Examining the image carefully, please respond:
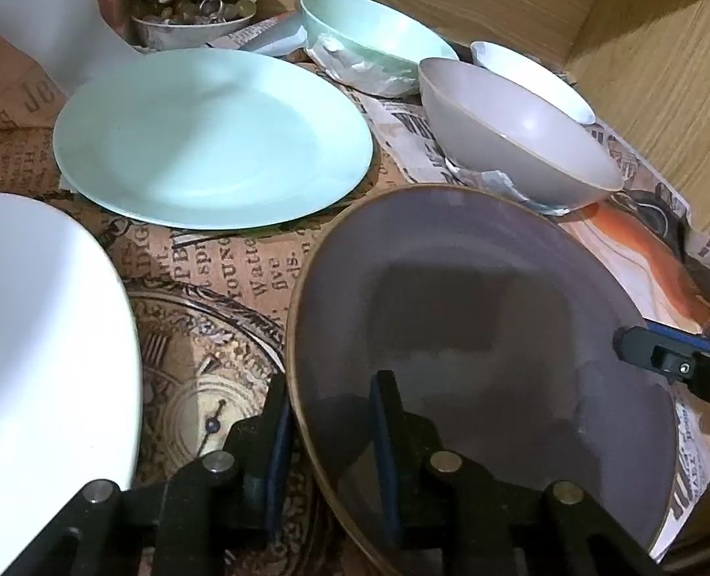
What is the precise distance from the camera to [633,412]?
0.167 meters

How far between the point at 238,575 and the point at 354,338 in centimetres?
8.9

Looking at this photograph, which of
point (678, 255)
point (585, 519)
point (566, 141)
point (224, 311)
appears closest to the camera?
point (585, 519)

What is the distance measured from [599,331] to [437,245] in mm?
102

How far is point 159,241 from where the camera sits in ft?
0.522

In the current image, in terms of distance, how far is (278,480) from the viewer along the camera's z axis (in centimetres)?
7.9

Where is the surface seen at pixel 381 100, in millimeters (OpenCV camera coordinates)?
(23, -152, 303)

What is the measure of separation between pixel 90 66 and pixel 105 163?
0.351ft

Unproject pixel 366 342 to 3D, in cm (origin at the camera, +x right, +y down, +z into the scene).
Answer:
(0.4, 2.0, 14.6)

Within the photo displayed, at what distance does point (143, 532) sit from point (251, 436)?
3.5cm

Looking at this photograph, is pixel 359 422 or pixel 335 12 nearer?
pixel 359 422

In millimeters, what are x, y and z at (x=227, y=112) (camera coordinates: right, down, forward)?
(-81, -113, 232)

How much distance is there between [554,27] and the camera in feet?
1.304

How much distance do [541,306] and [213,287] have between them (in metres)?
0.155

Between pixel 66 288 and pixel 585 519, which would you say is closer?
pixel 585 519

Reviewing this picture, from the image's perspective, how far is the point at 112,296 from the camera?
0.115m

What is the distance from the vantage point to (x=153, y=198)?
17.0 centimetres

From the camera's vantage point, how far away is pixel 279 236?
17.9 cm

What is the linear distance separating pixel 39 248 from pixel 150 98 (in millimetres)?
144

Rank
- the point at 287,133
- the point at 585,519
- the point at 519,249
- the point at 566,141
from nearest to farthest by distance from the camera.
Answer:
the point at 585,519 < the point at 519,249 < the point at 287,133 < the point at 566,141

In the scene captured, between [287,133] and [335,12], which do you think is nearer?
[287,133]

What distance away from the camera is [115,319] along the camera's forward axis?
112 millimetres

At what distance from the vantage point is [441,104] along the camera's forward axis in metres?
0.204
